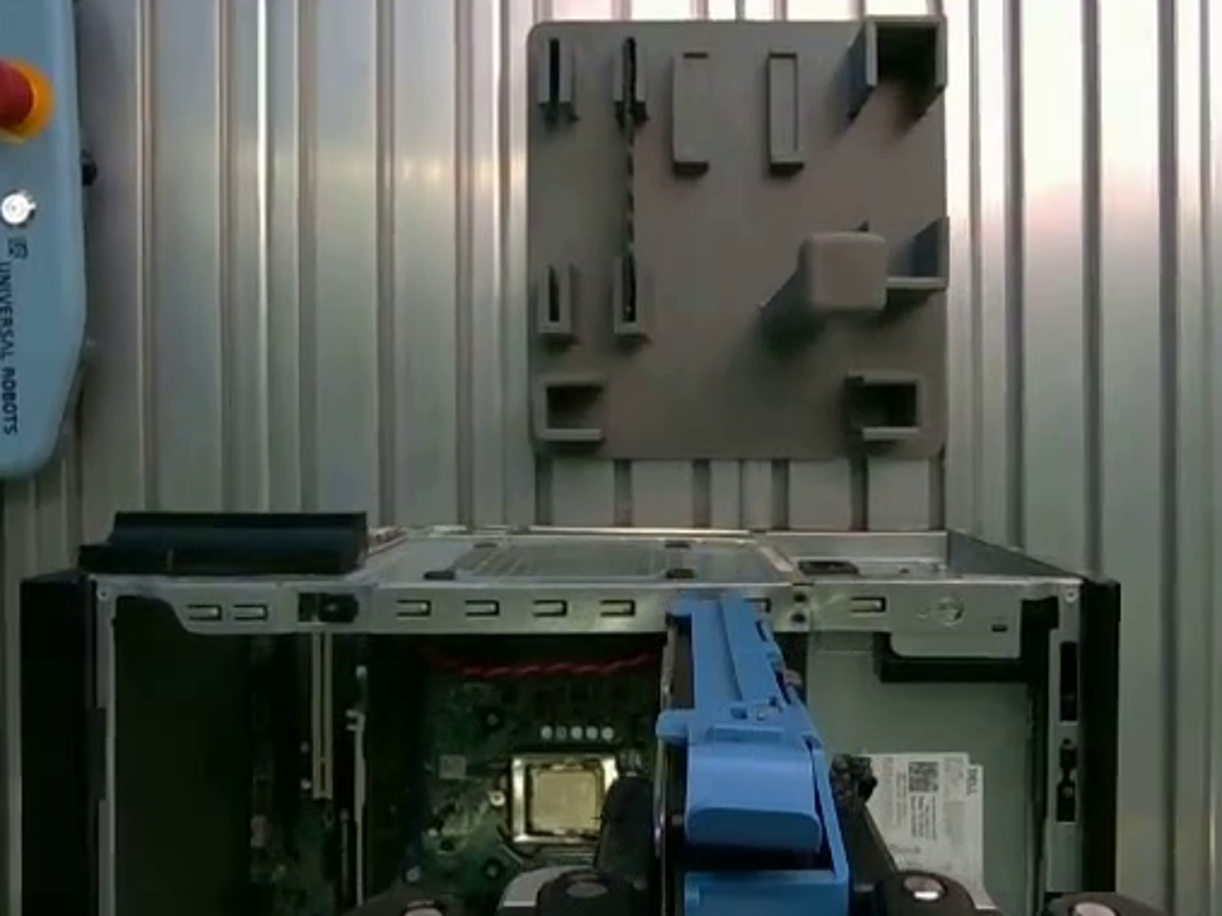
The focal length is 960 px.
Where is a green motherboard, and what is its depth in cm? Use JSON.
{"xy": [538, 779], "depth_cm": 46.0}
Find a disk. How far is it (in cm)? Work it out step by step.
Position in the image: (738, 755)
Opposite edges: (656, 799), (835, 799)
Size in pixels = 835 - 656 = 179 px
Actual size ≈ 2.6 cm
Distance from the camera = focal length · actual size / size in pixels = 960 · 2.6 / 179 = 13.9 cm
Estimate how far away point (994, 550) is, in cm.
41.0
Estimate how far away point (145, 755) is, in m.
0.341
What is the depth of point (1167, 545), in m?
0.483
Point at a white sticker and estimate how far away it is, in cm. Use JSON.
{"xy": [931, 803], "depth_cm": 32.5}
